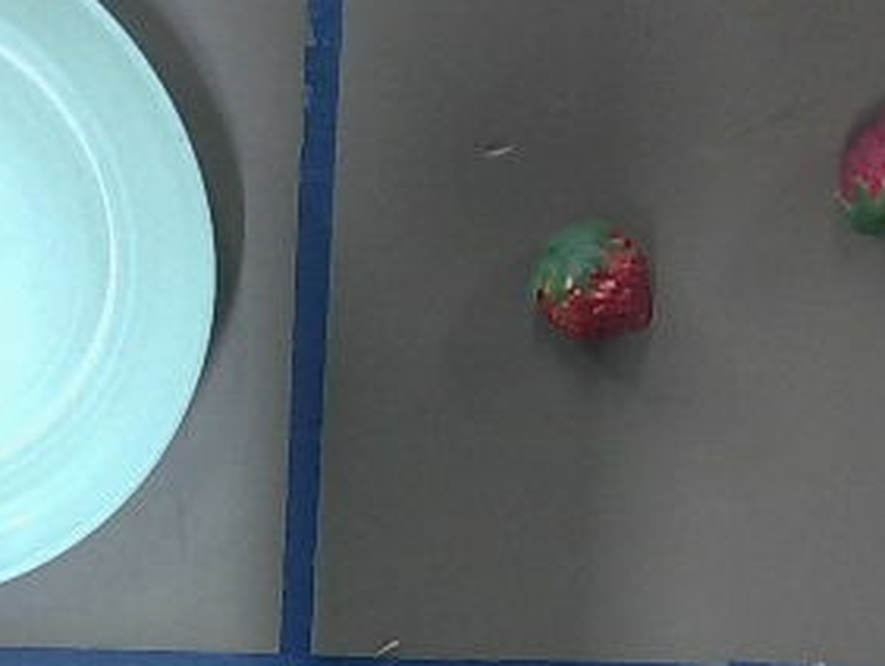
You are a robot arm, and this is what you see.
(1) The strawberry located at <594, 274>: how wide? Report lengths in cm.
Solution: Around 3.1 centimetres, I'd say.
